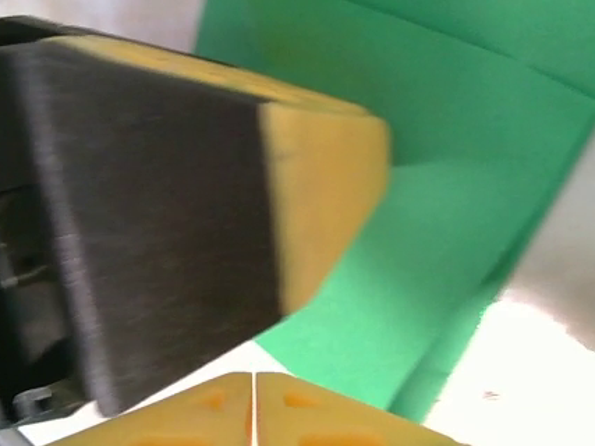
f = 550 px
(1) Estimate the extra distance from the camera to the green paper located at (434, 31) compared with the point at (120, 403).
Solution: around 0.024 meters
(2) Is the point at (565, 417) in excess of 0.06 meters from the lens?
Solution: yes
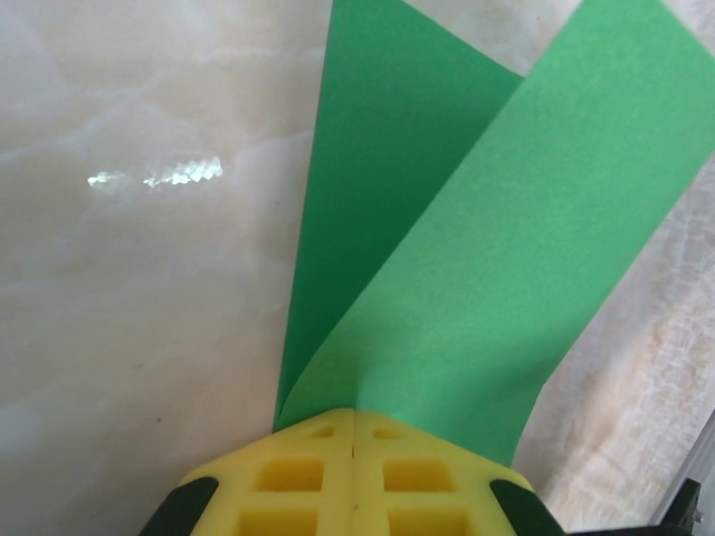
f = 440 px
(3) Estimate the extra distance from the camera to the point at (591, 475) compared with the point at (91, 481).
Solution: around 0.153 meters
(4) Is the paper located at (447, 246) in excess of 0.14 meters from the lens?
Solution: no
